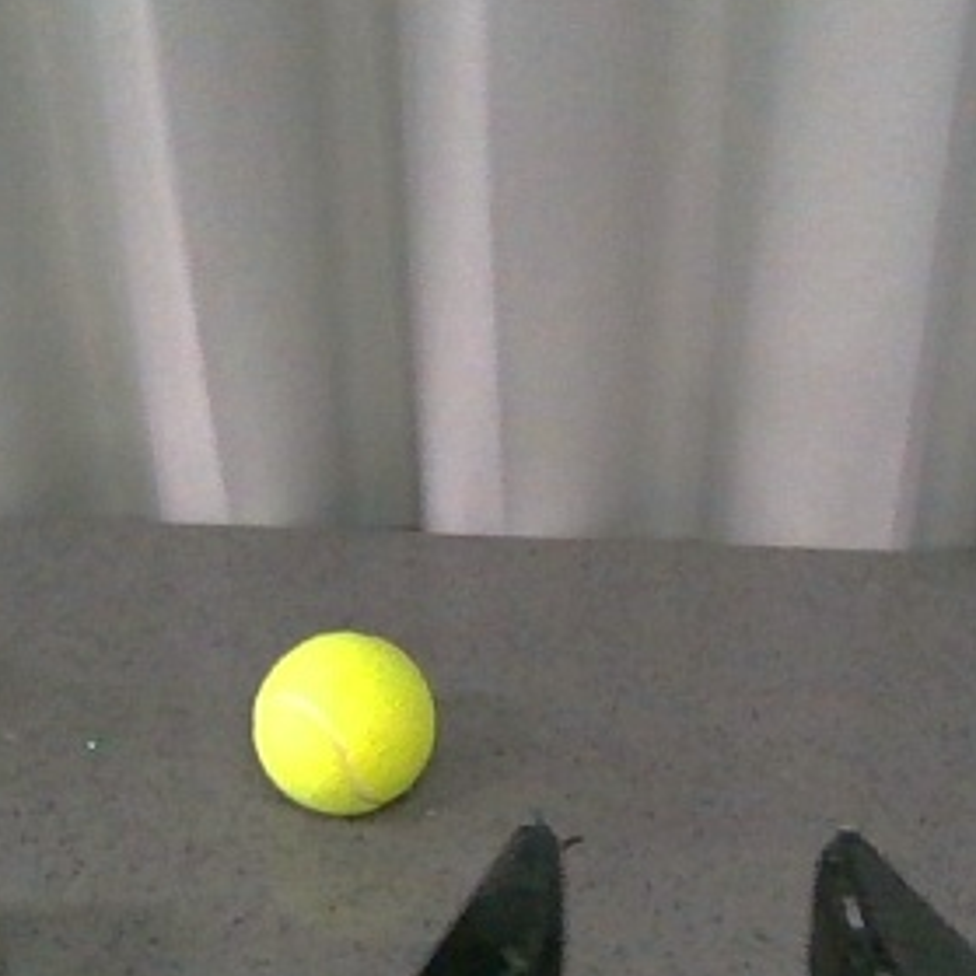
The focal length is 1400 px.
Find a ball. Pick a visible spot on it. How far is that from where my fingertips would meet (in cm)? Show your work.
Where the fingertips would meet: at (653, 868), depth ≈ 10.0 cm
Ball: at (344, 704), depth ≈ 49.4 cm
Forward = object depth - fingertip depth = 49.4 - 10.0 = 39.4 cm
Right of the fingertips ≈ -7.8 cm
Down from the fingertips ≈ 3.0 cm
Total distance = sqrt(forward^2 + right^2 + down^2) = sqrt(39.4^2 + (-7.8)^2 + 3.0^2) = 40.3 cm
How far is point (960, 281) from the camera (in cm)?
65.2
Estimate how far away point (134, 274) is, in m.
0.65
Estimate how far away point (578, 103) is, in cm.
60.5
